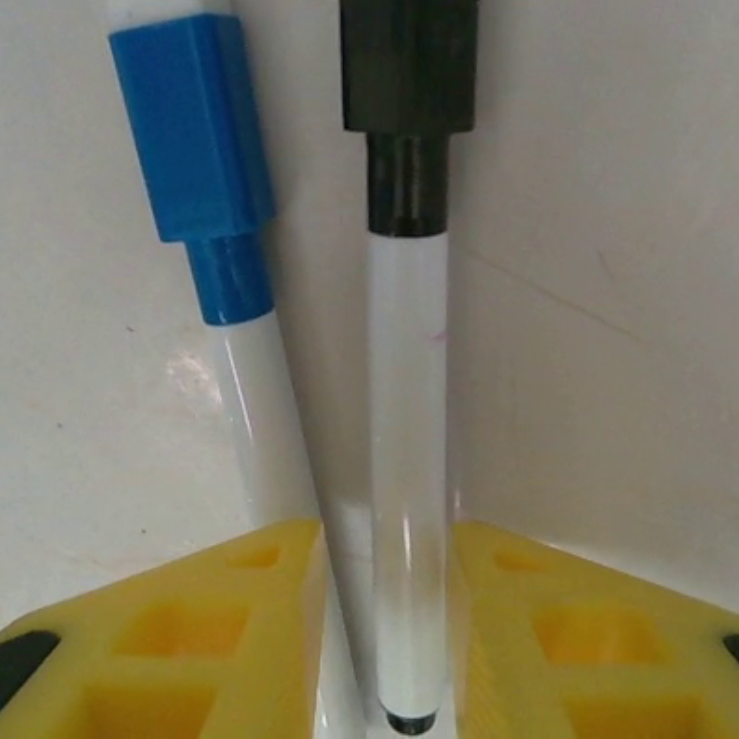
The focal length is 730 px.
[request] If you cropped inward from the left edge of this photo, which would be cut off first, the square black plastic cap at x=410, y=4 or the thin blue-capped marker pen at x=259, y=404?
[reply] the thin blue-capped marker pen
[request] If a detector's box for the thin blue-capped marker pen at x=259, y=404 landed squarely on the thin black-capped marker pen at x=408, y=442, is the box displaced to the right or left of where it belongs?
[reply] right
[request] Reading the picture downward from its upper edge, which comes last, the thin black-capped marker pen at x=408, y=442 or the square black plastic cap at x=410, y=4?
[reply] the thin black-capped marker pen
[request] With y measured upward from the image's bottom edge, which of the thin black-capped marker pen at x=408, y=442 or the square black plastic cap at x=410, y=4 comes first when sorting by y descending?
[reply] the square black plastic cap
